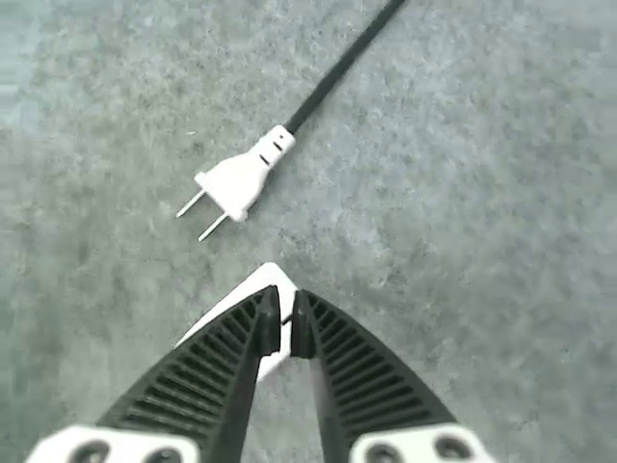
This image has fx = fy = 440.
Operator: Given the spot at pixel (224,204) and the spot at pixel (213,409), return the one closer to the camera.
Robot: The spot at pixel (213,409).
Operator: what depth is the white plug at (234,182) at
Robot: Around 174 millimetres.
Operator: Compute the depth of the spot at pixel (70,380) in camera coordinates.
Robot: Around 172 millimetres.
